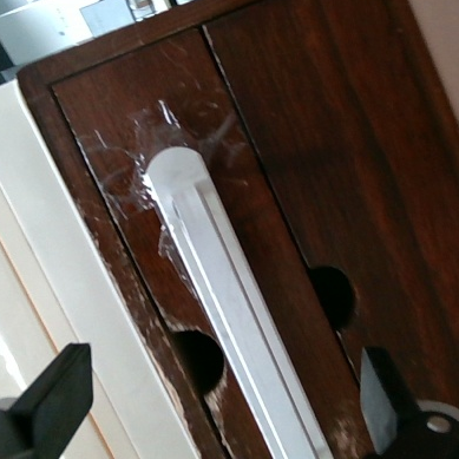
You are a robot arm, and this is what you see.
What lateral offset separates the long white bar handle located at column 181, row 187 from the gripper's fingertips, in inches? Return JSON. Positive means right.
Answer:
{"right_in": -1.0}
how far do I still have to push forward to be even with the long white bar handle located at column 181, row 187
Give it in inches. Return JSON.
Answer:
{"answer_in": 3.0}
